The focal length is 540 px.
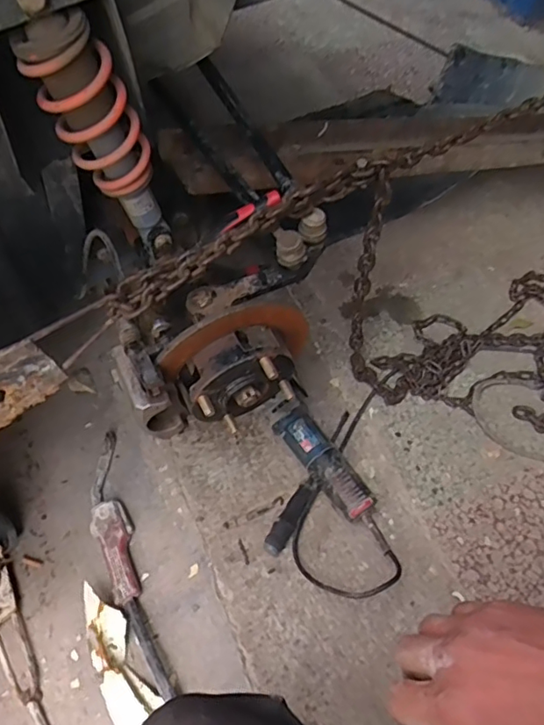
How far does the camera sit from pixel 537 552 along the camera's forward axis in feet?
2.60

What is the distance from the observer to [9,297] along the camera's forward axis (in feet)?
2.26

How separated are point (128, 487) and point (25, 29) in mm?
621

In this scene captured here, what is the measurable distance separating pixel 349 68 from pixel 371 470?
115.5 cm

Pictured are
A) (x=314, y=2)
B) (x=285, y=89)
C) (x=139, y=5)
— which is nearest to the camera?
(x=139, y=5)

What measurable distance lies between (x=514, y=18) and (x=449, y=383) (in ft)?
4.83

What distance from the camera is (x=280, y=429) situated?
843 millimetres

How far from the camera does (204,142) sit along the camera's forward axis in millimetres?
707

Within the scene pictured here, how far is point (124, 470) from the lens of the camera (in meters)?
0.87

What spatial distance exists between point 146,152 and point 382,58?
1222 millimetres

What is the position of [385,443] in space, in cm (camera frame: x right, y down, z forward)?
(18.5, 13.2, 88.1)

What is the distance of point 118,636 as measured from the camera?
0.74m

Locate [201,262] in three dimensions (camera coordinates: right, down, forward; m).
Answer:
(-0.076, -0.109, 0.585)

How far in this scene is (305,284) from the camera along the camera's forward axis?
1.04m

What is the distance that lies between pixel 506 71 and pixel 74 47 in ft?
3.90

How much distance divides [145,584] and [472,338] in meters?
0.68

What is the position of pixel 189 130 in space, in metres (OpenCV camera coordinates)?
(-0.110, -0.312, 0.728)

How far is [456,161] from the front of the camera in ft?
3.20

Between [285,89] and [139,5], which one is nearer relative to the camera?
[139,5]

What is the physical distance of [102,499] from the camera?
2.764 feet

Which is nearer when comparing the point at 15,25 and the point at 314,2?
the point at 15,25

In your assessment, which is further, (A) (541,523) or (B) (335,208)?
(B) (335,208)

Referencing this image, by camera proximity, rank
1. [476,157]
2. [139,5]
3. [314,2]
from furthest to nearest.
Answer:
1. [314,2]
2. [476,157]
3. [139,5]
